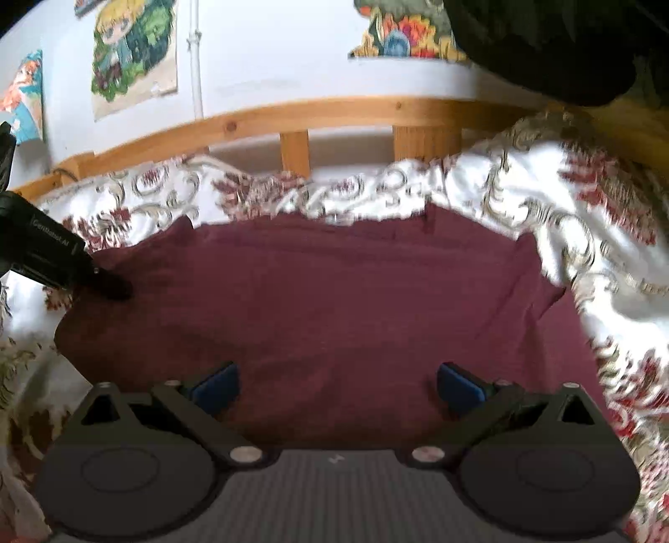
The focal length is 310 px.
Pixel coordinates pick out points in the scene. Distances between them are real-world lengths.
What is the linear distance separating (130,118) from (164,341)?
0.603 m

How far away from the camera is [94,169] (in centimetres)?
48.4

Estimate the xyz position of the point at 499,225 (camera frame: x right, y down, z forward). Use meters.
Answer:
(0.170, -0.069, 0.292)

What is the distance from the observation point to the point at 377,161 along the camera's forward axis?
0.512m

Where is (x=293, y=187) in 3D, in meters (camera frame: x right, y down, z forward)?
(-0.070, -0.159, 0.460)

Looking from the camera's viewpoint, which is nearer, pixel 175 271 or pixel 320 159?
pixel 175 271

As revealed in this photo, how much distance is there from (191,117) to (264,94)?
0.528ft

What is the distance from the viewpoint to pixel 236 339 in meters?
0.221

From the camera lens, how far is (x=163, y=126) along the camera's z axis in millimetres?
515

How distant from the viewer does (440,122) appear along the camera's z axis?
0.448 m

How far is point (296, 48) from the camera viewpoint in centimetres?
44.8

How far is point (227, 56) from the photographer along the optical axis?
45.1 centimetres

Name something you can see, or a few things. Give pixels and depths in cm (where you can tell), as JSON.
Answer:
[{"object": "dark mass", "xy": [565, 42]}, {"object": "white wall carrying colourful posters", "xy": [134, 54]}, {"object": "pale wooden bed rail", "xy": [335, 113], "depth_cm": 45.2}]

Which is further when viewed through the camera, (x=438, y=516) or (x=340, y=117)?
(x=340, y=117)

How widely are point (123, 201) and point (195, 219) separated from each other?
13.3 centimetres

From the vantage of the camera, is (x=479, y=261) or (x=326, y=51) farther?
(x=326, y=51)

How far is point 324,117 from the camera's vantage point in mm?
456

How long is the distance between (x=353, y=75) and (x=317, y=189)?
25.2 centimetres
